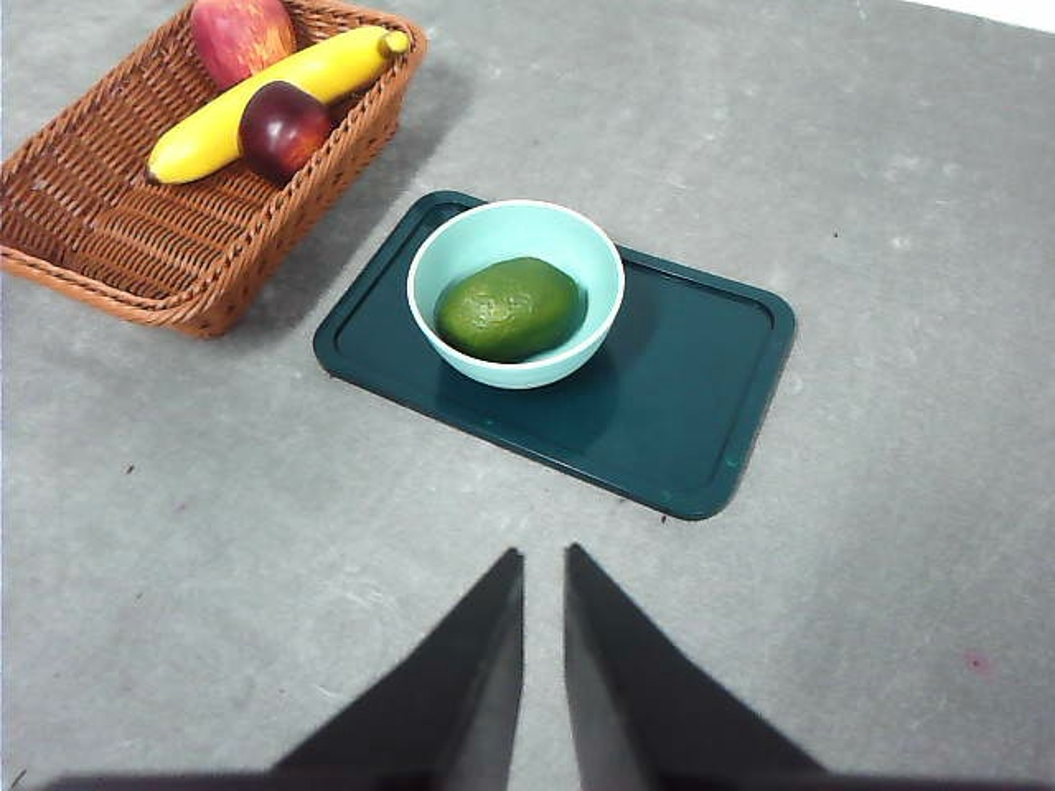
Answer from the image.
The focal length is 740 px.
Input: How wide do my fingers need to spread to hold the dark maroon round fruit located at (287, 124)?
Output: 6.2 centimetres
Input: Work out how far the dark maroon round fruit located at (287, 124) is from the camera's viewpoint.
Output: 48.2 centimetres
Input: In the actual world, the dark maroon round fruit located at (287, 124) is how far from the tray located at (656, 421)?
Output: 30.3 centimetres
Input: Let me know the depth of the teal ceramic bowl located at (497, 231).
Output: 44.8 centimetres
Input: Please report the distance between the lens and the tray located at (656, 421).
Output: 42.9 centimetres
